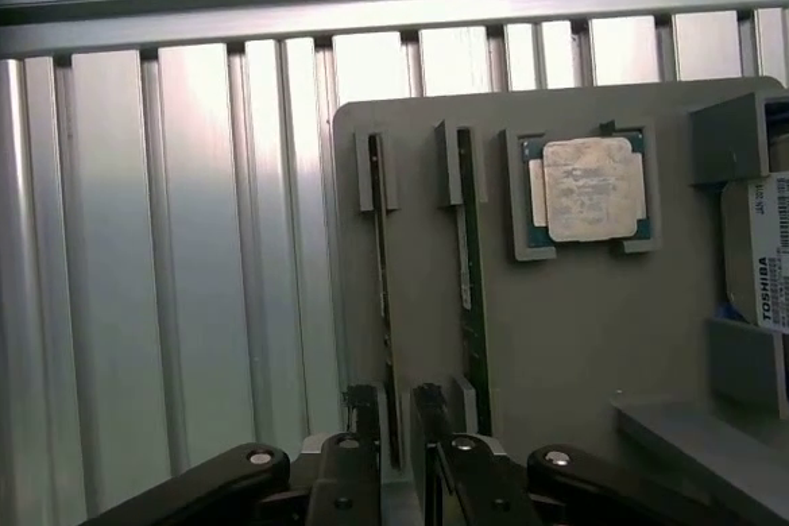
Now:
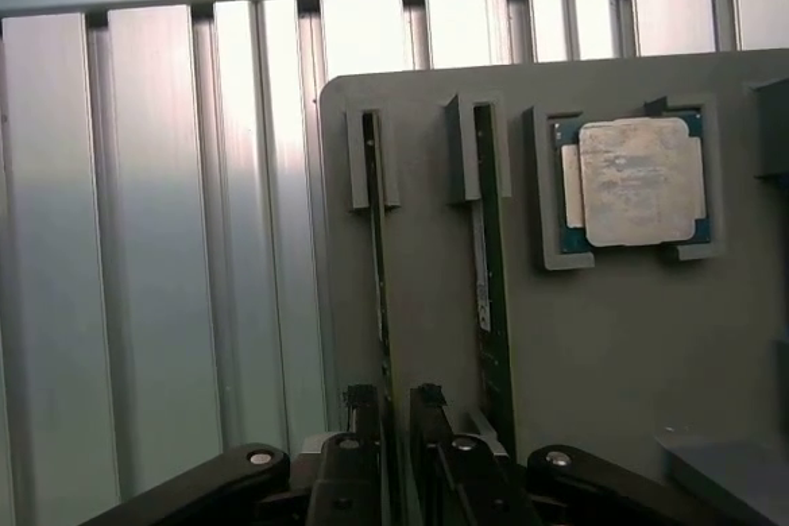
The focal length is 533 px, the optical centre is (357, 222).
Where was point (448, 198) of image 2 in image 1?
[437, 203]
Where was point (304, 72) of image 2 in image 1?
[319, 97]
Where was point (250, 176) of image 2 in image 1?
[275, 183]
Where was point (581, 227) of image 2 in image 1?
[545, 226]
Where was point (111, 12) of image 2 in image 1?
[160, 49]
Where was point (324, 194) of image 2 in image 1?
[336, 199]
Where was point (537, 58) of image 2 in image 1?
[511, 86]
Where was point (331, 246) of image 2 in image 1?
[342, 241]
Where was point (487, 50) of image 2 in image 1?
[470, 78]
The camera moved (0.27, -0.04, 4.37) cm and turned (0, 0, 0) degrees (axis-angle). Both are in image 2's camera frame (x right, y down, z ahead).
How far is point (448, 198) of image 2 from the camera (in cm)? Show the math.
Same point in image 1: (437, 203)
Lens distortion: small
Without the rotation = (437, 203) rotated by (0, 0, 0) degrees = (437, 203)
Shift in x = 437 - 448 = -11 px
Pixels from centre = 437 - 357 = 80 px
Depth = (focal length · move right - pixels from centre · move ahead) / shift = (533 · 0.27 - 80 · 4.37) / (-11) = (143.91 - 349.6) / (-11) = -205.69 / (-11) = 18.7 cm
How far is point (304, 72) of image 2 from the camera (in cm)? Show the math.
Same point in image 1: (319, 97)
Lens distortion: small
Without the rotation = (319, 97) rotated by (0, 0, 0) degrees = (319, 97)
Shift in y = 97 - 72 = 25 px
Pixels from centre = 97 - 222 = -125 px
Depth = (focal length · move down - pixels from centre · move ahead) / shift = (533 · (-0.04) - (-125) · 4.37) / 25 = (-21.32 - (-546.25)) / 25 = 524.93 / 25 = 21.0 cm
